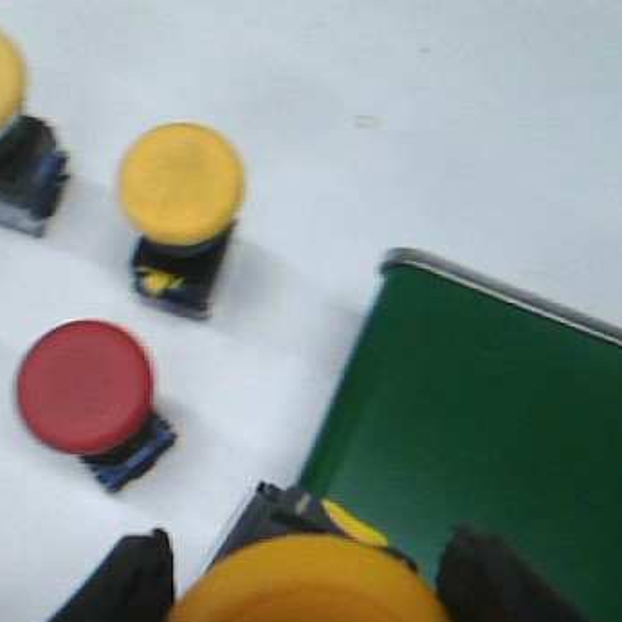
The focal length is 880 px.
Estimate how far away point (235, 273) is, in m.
0.334
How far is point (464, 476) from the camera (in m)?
0.252
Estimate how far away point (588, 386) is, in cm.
26.0
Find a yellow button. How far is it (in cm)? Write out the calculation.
Position in the image: (182, 175)
Edges: (119, 184), (242, 184)
Size in pixels = 242 - 119 = 123 px
True size ≈ 3.6 cm
Depth = focal length × true size / size in pixels = 880 × 3.6 / 123 = 25.8 cm
